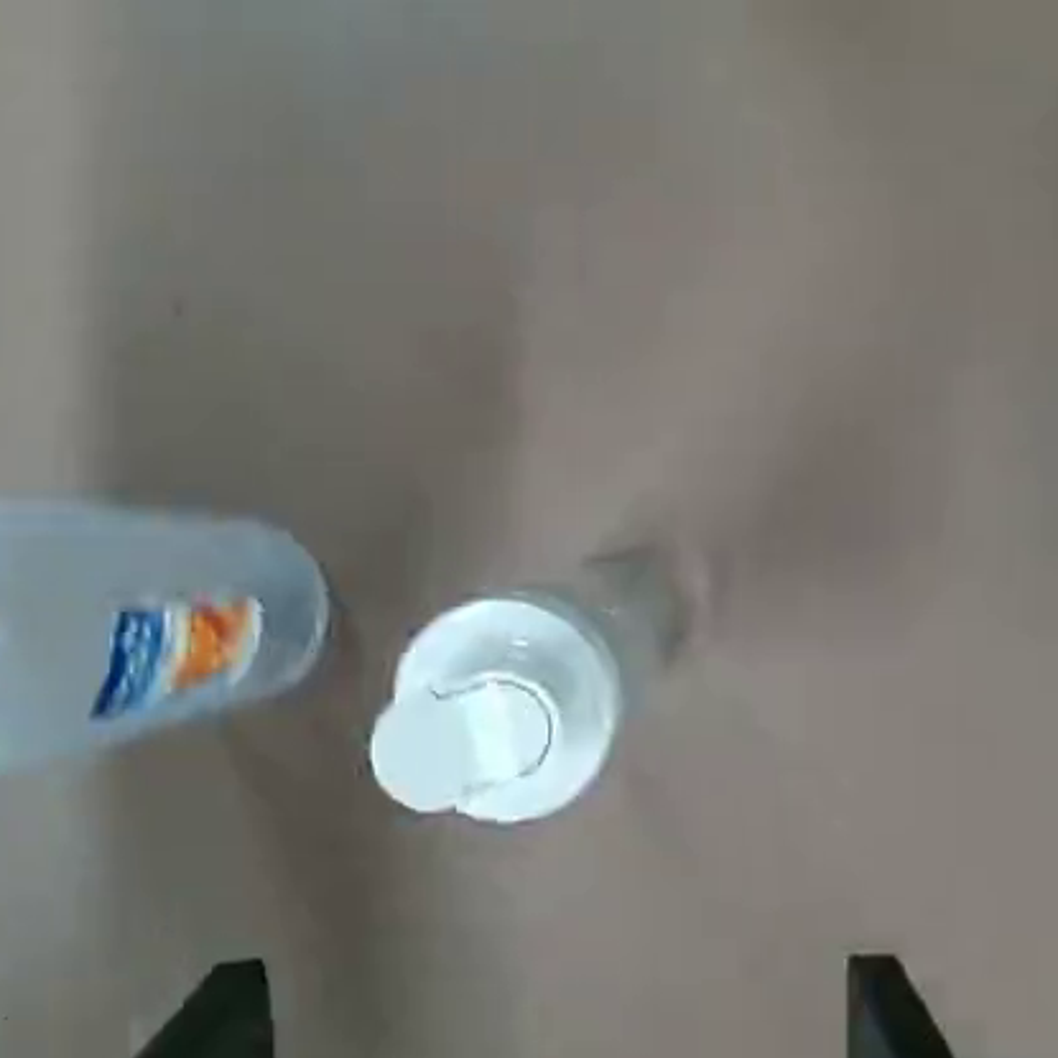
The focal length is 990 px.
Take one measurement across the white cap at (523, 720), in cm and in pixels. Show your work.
Real span ≈ 6.1 cm
Endpoints: (399, 672), (606, 753)
Span in pixels = √((606 − 399)² + (753 − 672)²) = 222 px
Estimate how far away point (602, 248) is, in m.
0.469
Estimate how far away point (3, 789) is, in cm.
53.3
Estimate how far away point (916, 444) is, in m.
0.461
